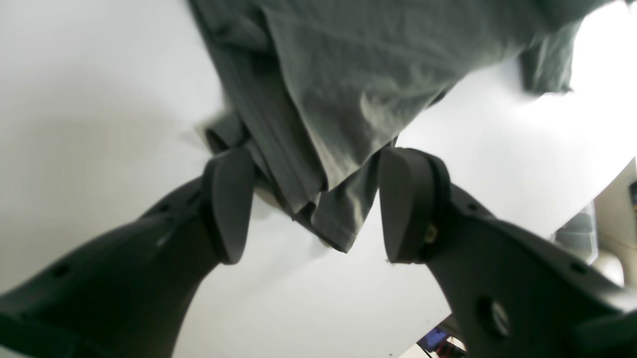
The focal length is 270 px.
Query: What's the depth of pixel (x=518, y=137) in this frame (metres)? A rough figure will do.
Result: ~0.35 m
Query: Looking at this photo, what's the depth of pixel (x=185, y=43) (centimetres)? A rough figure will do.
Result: ~21 cm
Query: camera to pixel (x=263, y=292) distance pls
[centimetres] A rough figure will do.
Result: ~22 cm
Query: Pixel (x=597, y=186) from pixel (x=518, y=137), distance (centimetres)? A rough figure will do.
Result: ~20 cm
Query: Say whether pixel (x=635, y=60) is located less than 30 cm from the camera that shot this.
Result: Nope
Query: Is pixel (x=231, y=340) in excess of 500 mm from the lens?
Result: Nope
